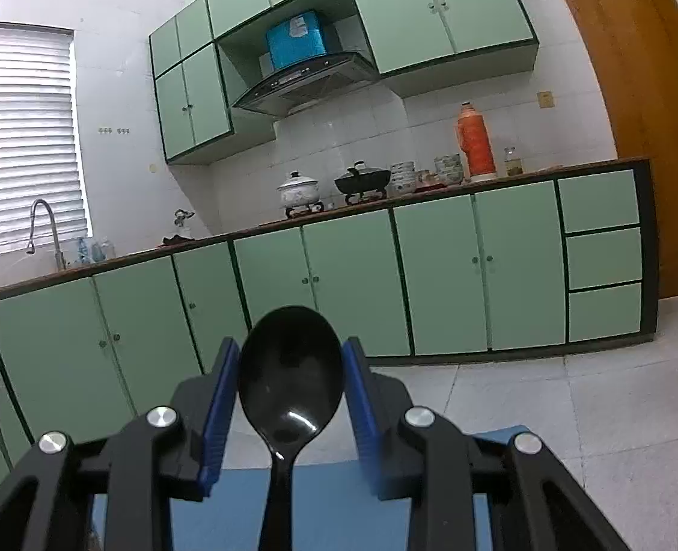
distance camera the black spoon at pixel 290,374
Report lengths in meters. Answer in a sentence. The distance from the camera to the black spoon at pixel 290,374 is 0.1 meters.
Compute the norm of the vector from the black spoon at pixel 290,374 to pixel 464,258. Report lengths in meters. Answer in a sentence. A straight line from the black spoon at pixel 290,374 to pixel 464,258 would be 1.5 meters long.
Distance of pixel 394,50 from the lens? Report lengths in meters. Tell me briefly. Pixel 394,50 appears at a camera distance of 1.5 meters.
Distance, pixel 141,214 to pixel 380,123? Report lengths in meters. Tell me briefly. Going straight from pixel 141,214 to pixel 380,123 covers 1.5 meters.
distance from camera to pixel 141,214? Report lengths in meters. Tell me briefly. The depth of pixel 141,214 is 2.0 meters.
